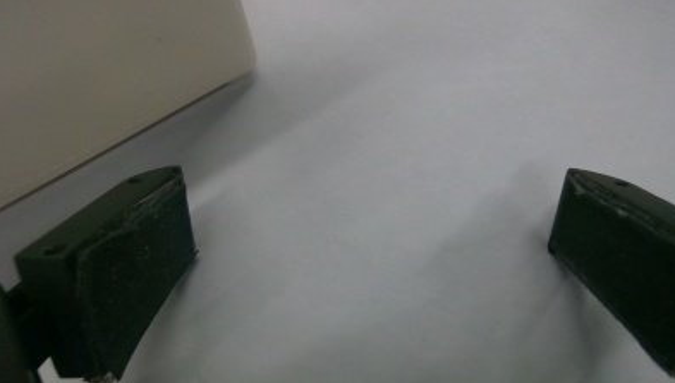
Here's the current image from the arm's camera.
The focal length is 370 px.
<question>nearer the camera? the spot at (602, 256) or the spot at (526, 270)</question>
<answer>the spot at (602, 256)</answer>
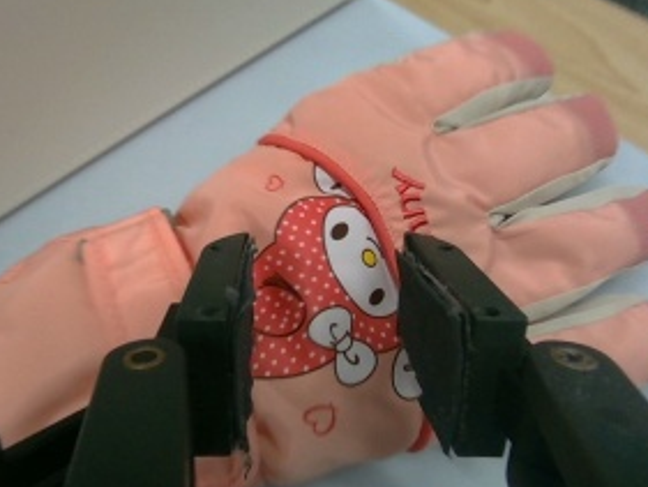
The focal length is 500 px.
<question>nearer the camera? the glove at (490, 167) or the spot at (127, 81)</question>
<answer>the glove at (490, 167)</answer>
